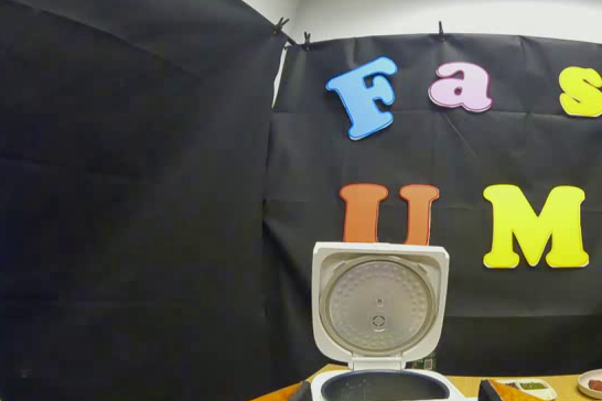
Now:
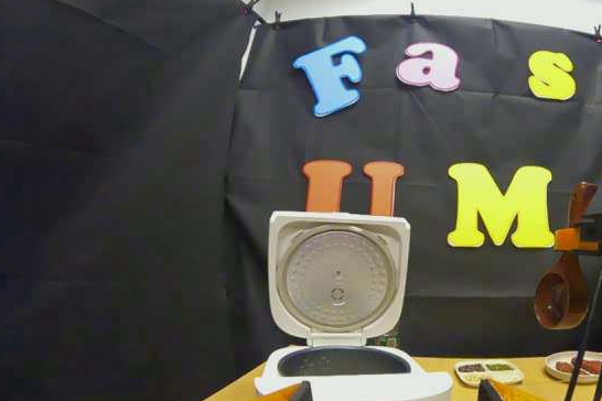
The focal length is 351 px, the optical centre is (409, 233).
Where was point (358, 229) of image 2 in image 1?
[399, 259]
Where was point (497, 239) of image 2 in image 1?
[532, 260]
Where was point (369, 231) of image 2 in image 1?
[409, 261]
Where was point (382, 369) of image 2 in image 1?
[421, 393]
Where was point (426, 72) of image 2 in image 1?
[457, 92]
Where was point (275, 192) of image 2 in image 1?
[312, 215]
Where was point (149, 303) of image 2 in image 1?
[189, 323]
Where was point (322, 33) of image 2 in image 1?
[353, 54]
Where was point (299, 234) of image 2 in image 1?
[341, 264]
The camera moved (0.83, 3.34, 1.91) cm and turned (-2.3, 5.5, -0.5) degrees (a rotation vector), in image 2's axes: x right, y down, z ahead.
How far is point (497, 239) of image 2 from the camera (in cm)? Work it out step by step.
Match in image 1: (532, 260)
Lens distortion: too large to triangulate
Depth by eye ≈ 110.0 cm
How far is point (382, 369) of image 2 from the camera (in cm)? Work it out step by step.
Match in image 1: (421, 393)
Lens distortion: too large to triangulate
Depth by eye ≈ 52.0 cm
